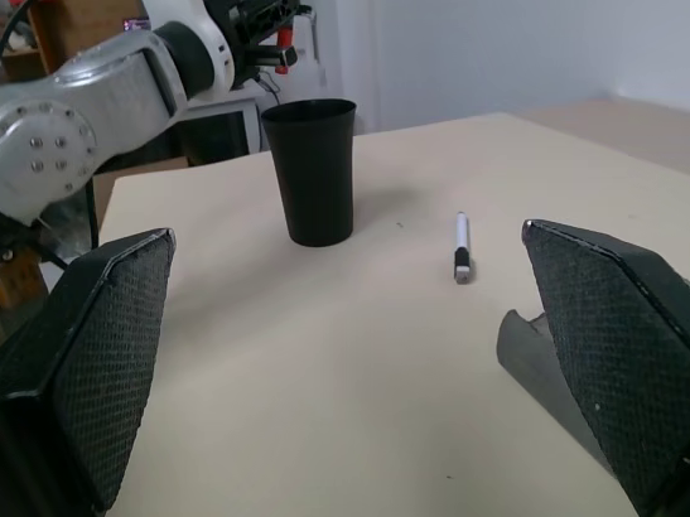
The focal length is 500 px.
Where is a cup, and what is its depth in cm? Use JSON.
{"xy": [310, 170], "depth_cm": 38.7}
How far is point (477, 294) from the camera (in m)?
0.329
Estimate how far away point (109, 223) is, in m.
0.512
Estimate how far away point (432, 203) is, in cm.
46.6
